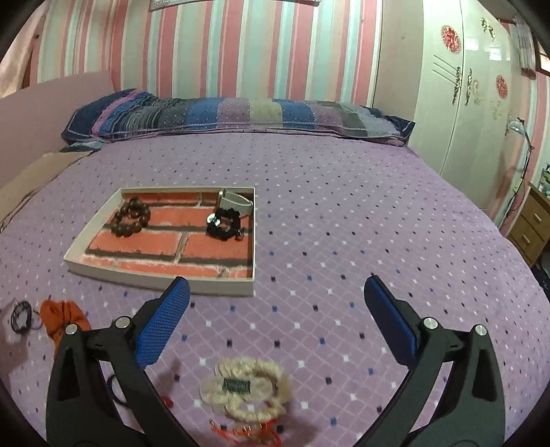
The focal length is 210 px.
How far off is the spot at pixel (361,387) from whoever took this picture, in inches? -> I'd say 6.3in.
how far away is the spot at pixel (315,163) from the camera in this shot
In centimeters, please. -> Around 66.9cm.
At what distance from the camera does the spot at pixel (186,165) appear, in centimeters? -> 59.5cm from the camera.
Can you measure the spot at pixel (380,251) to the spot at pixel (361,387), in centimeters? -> Roughly 24.5cm.
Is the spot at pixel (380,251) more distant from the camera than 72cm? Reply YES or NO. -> NO
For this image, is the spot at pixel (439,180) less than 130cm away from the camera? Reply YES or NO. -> YES
